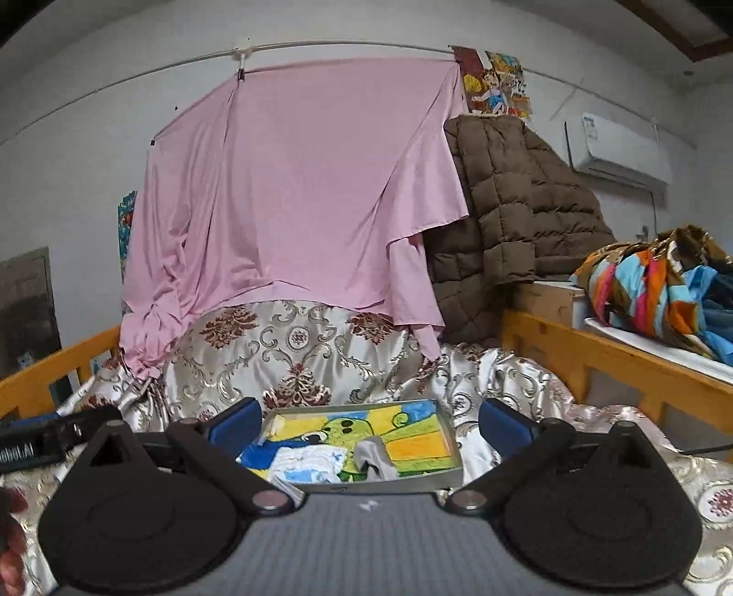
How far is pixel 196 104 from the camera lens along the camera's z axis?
1.044 metres

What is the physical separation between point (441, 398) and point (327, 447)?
0.323 metres

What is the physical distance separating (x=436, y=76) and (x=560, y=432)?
1513 millimetres

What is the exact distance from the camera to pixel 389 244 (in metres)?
0.937

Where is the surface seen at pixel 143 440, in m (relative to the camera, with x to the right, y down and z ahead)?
(-0.065, 0.035, 0.077)

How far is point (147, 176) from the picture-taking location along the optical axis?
103.1 centimetres

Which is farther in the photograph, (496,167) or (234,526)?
(496,167)

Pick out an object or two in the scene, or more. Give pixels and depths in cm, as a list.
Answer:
- pink sheet (298,193): 113.4 cm
- grey sock (374,456): 48.5 cm
- brown quilted coat (513,197): 72.7 cm
- shallow grey tray (447,440): 57.5 cm

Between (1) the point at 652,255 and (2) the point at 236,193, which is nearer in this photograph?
(1) the point at 652,255

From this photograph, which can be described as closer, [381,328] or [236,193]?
[381,328]

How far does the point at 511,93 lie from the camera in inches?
48.20

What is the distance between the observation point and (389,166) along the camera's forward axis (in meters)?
1.155

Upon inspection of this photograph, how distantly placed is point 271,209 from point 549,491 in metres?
1.204

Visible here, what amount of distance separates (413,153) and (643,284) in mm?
759

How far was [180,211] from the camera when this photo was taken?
1.089 metres

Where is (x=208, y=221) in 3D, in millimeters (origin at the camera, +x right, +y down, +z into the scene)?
(-587, -351, 1095)

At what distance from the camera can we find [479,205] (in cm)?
80.5

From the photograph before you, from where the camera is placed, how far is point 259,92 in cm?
107.2
